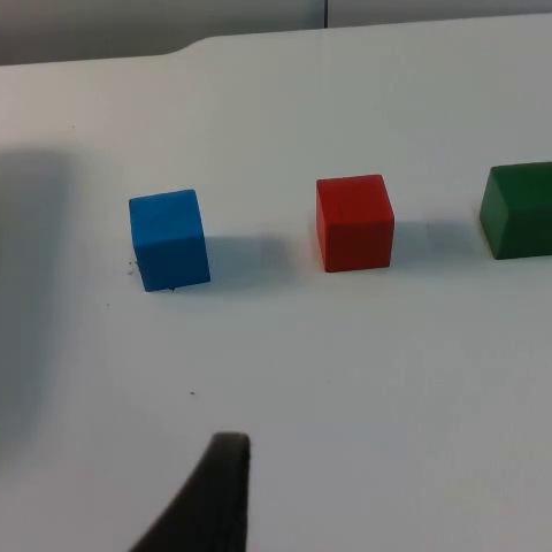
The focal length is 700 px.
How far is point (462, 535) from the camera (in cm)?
39.4
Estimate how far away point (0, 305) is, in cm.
52.1
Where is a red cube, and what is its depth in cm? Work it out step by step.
Pixel: (354, 221)
Opposite edges: (351, 177), (359, 269)
Span in pixels = sqrt((359 - 351)^2 + (269 - 177)^2) = 92 px
Actual span: about 6.8 cm
Distance = focal length * actual span / span in pixels = 700 * 6.8 / 92 = 51.7 cm
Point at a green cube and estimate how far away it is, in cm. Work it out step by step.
Pixel: (529, 209)
Opposite edges: (524, 163), (532, 257)
Span in pixels = sqrt((532 - 524)^2 + (257 - 163)^2) = 94 px
Actual span: about 6.9 cm
Distance = focal length * actual span / span in pixels = 700 * 6.9 / 94 = 51.4 cm
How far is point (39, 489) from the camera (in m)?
0.424
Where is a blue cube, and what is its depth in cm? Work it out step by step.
Pixel: (169, 239)
Opposite edges: (161, 193), (176, 287)
Span in pixels = sqrt((176 - 161)^2 + (287 - 193)^2) = 95 px
Actual span: about 7.0 cm
Distance = focal length * actual span / span in pixels = 700 * 7.0 / 95 = 51.6 cm
